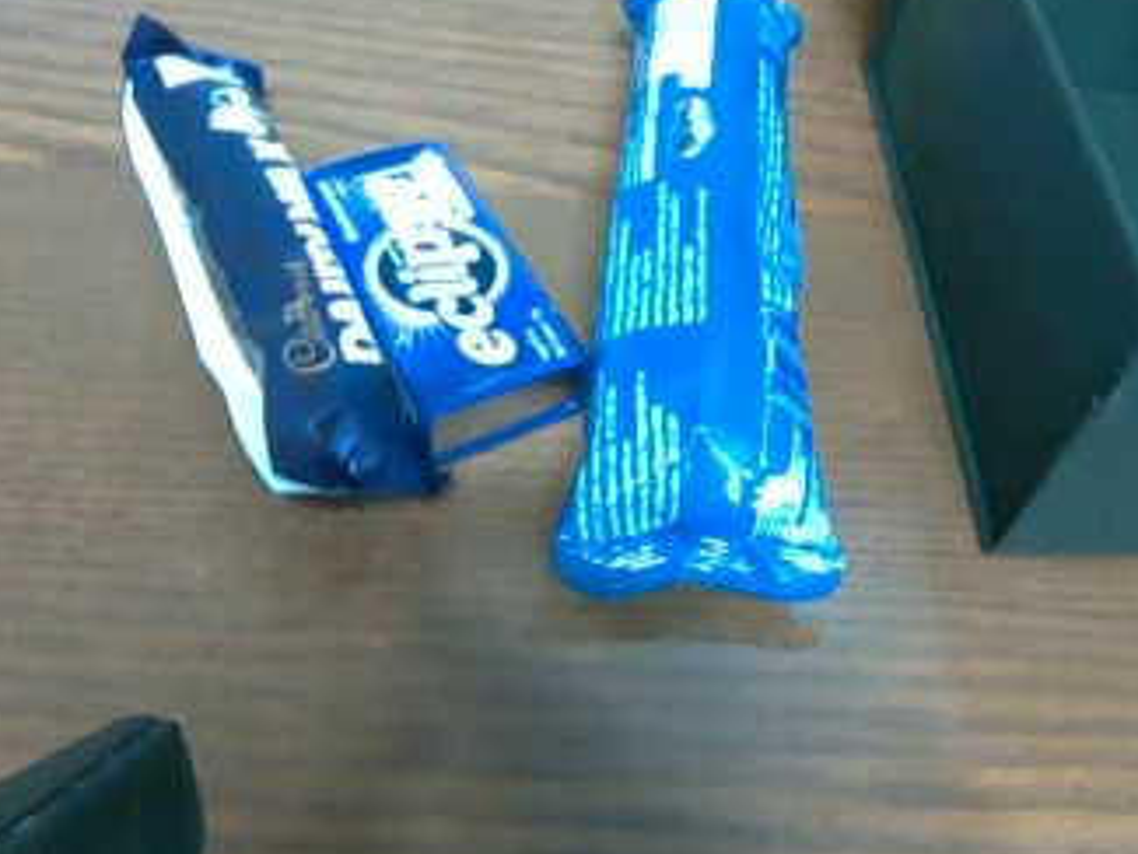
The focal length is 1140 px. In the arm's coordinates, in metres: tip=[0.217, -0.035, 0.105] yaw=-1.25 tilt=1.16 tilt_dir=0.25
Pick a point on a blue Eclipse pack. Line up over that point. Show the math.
Blue Eclipse pack: pixel (484, 351)
Spot straight below the gripper: below the image
Gap right in the image ≈ -0.032 m
Gap up in the image ≈ 0.125 m
Image right, in the arm's axes = (cos(yaw), sin(yaw)) = (cos(-1.25), sin(-1.25)) = (0.315, -0.949)
Image up, in the arm's axes = (-sin(yaw), cos(yaw)) = (0.949, 0.315)
Move = gap right × image right + gap up × image up = -0.032 × (0.315, -0.949) + 0.125 × (0.949, 0.315) = (0.109, 0.070) m
Goal = tip + move = (0.217, -0.035) + (0.109, 0.070) = (0.326, 0.035) m
Distance to move = √(0.109² + 0.070²) = 0.130 m
Already lined up (within 0.02 m)? 0.130 ≥ 0.02, so no
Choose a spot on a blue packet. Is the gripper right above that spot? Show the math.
Blue packet: pixel (695, 502)
Spot straight below the gripper: below the image
Gap right in the image ≈ 0.013 m
Gap up in the image ≈ 0.089 m
Image right, in the arm's axes = (cos(yaw), sin(yaw)) = (cos(-1.25), sin(-1.25)) = (0.315, -0.949)
Image up, in the arm's axes = (-sin(yaw), cos(yaw)) = (0.949, 0.315)
Move = gap right × image right + gap up × image up = 0.013 × (0.315, -0.949) + 0.089 × (0.949, 0.315) = (0.089, 0.016) m
Goal = tip + move = (0.217, -0.035) + (0.089, 0.016) = (0.306, -0.019) m
Distance to move = √(0.089² + 0.016²) = 0.090 m
Lined up (within 0.02 m)? 0.090 ≥ 0.02, so no
